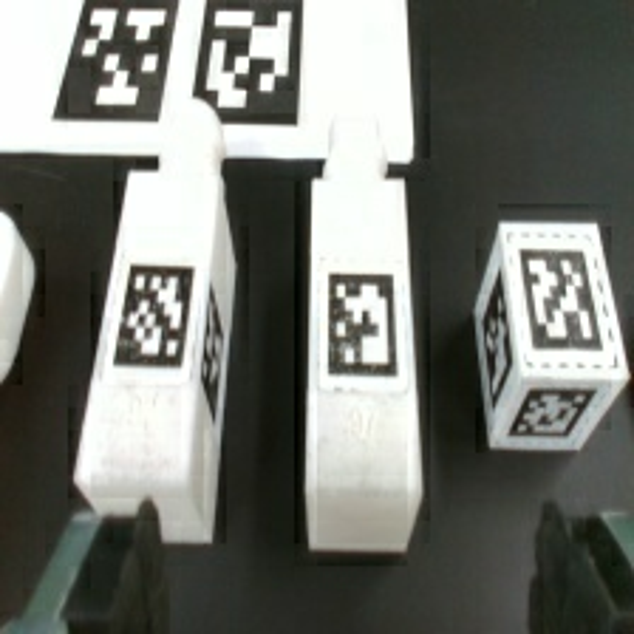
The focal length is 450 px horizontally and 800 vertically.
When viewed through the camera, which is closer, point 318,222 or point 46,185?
point 318,222

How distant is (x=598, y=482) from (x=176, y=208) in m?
0.145

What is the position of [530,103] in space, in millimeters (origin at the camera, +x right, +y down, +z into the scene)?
(91, -51, 196)

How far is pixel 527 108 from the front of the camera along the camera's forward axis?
0.195m

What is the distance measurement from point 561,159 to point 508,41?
1.71 inches

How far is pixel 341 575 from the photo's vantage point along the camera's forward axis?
0.451 ft

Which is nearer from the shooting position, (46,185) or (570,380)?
(570,380)

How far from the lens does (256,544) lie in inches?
5.53

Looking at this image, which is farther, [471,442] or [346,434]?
[471,442]

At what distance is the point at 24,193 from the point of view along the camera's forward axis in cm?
18.4

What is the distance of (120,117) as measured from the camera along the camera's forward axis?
19.6cm

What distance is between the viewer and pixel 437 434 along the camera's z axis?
151 millimetres

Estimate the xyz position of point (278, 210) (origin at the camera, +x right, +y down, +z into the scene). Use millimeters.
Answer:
(-17, -23, 180)

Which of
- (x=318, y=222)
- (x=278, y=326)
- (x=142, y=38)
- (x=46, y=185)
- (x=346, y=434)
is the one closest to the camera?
(x=346, y=434)

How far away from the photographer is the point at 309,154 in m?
0.188

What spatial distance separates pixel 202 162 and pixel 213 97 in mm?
48

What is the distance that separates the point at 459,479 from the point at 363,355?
1.77 inches

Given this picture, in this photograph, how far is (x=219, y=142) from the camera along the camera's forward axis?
0.546 ft

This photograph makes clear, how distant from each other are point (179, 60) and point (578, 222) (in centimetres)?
17.5

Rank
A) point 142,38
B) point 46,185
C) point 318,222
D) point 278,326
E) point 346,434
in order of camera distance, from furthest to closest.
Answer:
point 142,38 > point 46,185 > point 278,326 > point 318,222 > point 346,434

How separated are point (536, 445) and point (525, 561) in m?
0.022

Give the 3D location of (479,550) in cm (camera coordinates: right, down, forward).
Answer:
(4.9, 4.2, 13.9)

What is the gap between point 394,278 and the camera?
13.5 centimetres
